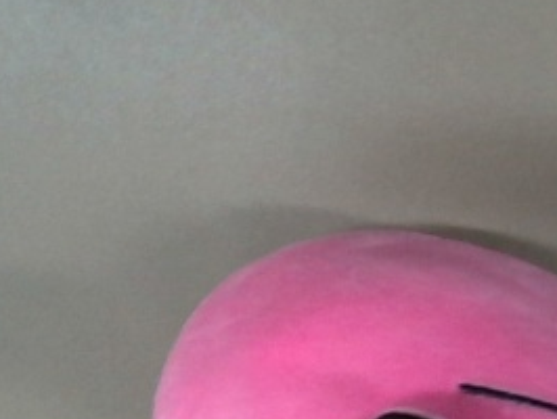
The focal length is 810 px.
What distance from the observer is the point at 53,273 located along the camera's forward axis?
1.103 feet

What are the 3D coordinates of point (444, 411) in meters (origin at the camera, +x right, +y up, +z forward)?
(0.041, -0.050, 0.195)

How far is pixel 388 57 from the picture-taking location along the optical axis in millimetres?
307

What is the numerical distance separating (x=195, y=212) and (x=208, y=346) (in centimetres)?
9.9

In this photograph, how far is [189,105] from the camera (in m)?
0.320

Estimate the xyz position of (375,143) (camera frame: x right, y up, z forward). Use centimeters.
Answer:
(3.7, 2.5, 31.2)

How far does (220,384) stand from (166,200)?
0.119 meters

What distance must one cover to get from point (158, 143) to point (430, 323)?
151mm

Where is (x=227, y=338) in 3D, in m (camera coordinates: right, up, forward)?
(-0.014, -0.036, 0.230)

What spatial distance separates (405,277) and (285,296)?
3.4cm

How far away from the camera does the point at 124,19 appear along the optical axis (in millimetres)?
320

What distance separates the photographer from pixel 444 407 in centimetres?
19.6

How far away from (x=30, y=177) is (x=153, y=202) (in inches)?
1.84

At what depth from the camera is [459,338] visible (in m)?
0.207

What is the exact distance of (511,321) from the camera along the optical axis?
0.211 m

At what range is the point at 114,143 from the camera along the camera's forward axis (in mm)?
326

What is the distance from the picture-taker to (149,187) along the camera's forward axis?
0.326 metres
